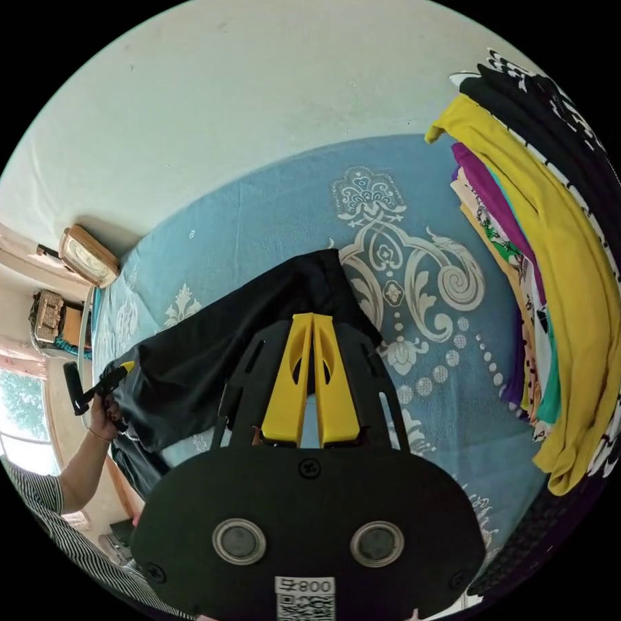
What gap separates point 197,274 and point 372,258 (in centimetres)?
34.8

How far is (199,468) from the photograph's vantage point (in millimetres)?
39

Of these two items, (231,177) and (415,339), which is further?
(231,177)

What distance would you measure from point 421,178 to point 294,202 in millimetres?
237

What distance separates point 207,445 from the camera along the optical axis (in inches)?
10.80

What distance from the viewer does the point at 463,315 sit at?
0.672ft

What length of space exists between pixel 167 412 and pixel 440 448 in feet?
1.64

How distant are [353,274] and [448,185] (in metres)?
0.25

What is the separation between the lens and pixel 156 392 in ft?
1.05

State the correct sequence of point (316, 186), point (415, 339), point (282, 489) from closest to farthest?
point (282, 489), point (415, 339), point (316, 186)

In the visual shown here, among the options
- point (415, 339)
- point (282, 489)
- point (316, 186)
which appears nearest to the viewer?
point (282, 489)

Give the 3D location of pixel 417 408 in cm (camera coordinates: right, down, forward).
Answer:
(13.3, 12.0, 19.7)

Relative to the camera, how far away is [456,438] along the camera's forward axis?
0.17 meters

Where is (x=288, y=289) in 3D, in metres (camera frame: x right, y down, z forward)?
(-0.031, -0.030, 0.266)

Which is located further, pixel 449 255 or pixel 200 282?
pixel 200 282

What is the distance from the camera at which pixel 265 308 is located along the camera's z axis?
275mm

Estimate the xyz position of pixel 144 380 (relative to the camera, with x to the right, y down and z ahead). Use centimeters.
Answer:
(-39.3, 15.6, 32.9)

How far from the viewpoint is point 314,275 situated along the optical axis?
10.00 inches

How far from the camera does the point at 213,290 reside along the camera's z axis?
0.34m

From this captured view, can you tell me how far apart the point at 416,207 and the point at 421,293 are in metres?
0.15

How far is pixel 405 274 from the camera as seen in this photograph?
0.793 ft

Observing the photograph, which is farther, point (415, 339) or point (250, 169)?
point (250, 169)

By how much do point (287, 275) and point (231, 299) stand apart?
0.388 feet
